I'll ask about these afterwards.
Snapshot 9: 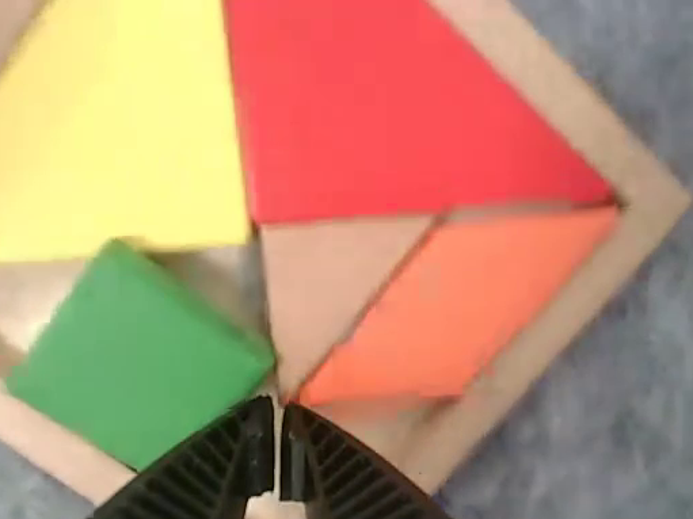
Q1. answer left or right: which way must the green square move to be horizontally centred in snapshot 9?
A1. Right.

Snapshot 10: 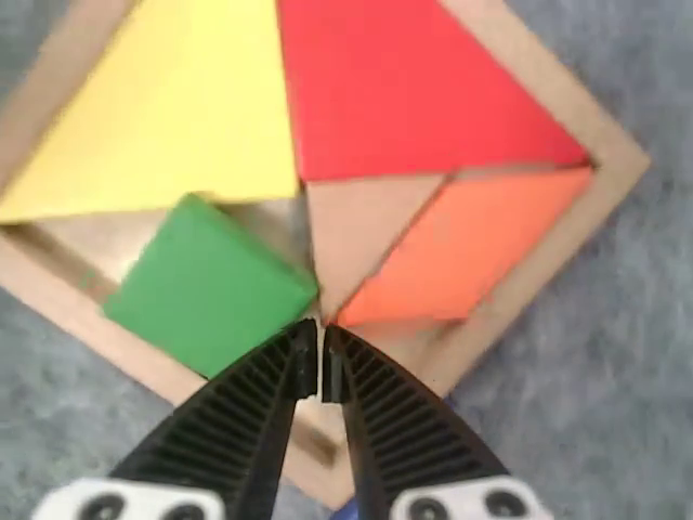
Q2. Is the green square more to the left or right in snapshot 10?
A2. Left.

